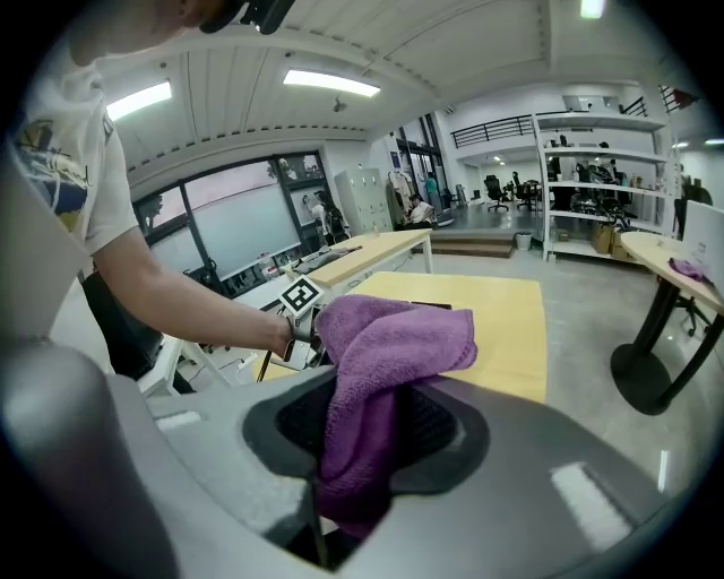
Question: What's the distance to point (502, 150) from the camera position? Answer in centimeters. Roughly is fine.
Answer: 451 cm from the camera.

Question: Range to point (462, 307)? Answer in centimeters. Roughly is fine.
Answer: It's roughly 39 cm from the lens.

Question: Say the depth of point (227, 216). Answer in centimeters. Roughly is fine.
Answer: It's roughly 225 cm from the lens.

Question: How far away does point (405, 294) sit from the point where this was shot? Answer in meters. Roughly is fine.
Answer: Somewhere near 0.52 m.

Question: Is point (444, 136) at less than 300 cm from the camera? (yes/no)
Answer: no

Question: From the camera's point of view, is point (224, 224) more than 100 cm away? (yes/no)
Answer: yes

